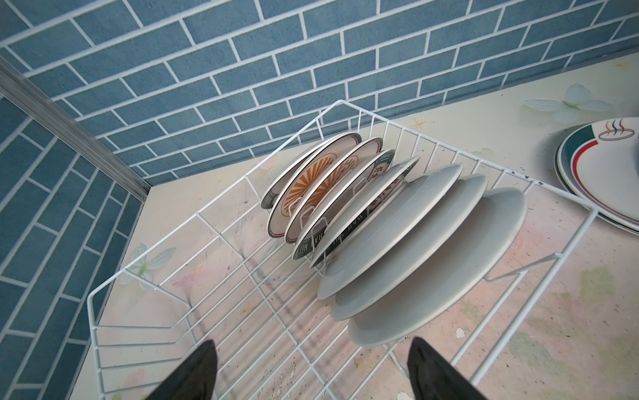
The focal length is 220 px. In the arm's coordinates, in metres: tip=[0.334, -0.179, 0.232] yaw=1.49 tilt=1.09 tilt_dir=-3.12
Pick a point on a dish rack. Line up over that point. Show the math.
Dish rack: at (285, 321)
Going straight down, the gripper lands at: (343, 373)
Error right in the picture ≈ -0.078 m
Error up in the picture ≈ 0.061 m
Picture right, in the arm's axes = (cos(yaw), sin(yaw)) = (cos(1.49), sin(1.49)) = (0.081, 0.997)
Picture up, in the arm's axes = (-sin(yaw), cos(yaw)) = (-0.997, 0.081)
Move = error right × picture right + error up × picture up = -0.078 × (0.081, 0.997) + 0.061 × (-0.997, 0.081) = (-0.067, -0.073) m
Goal = tip + move = (0.334, -0.179) + (-0.067, -0.073) = (0.267, -0.252) m
Length of the move = √((-0.067)² + (-0.073)²) = 0.099 m
Lined up to begin with (within 0.02 m)? 0.099 ≥ 0.02, so no
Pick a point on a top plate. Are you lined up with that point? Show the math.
Top plate: at (393, 224)
Going straight down, the gripper lands at: (343, 373)
Error right in the picture ≈ 0.059 m
Error up in the picture ≈ 0.084 m
Picture right, in the arm's axes = (cos(yaw), sin(yaw)) = (cos(1.49), sin(1.49)) = (0.081, 0.997)
Picture up, in the arm's axes = (-sin(yaw), cos(yaw)) = (-0.997, 0.081)
Move = error right × picture right + error up × picture up = 0.059 × (0.081, 0.997) + 0.084 × (-0.997, 0.081) = (-0.079, 0.066) m
Goal = tip + move = (0.334, -0.179) + (-0.079, 0.066) = (0.255, -0.113) m
Length of the move = √((-0.079)² + 0.066²) = 0.103 m
Lined up (within 0.02 m)? 0.103 ≥ 0.02, so no
